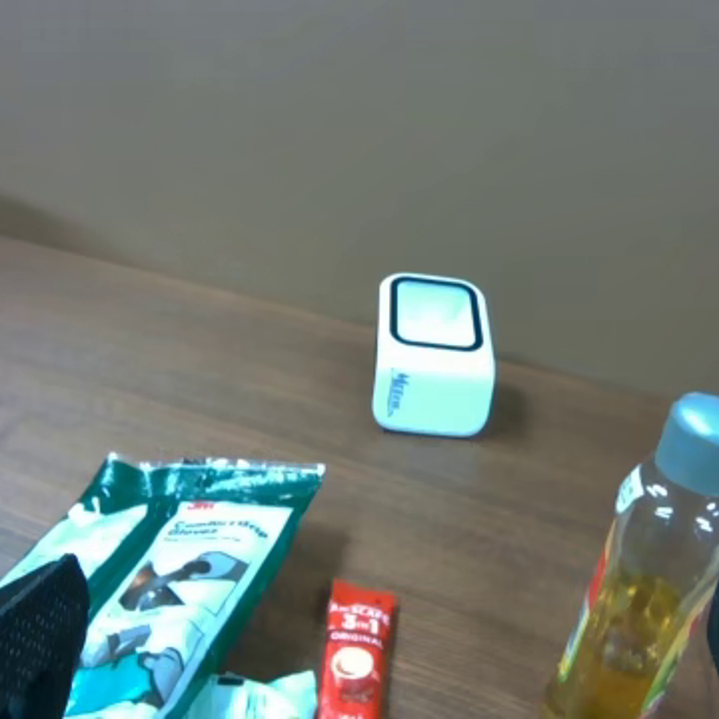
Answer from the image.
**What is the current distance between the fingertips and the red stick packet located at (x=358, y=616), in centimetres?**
roughly 23.5 centimetres

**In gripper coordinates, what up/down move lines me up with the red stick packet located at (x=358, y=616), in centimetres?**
down: 17.2 centimetres

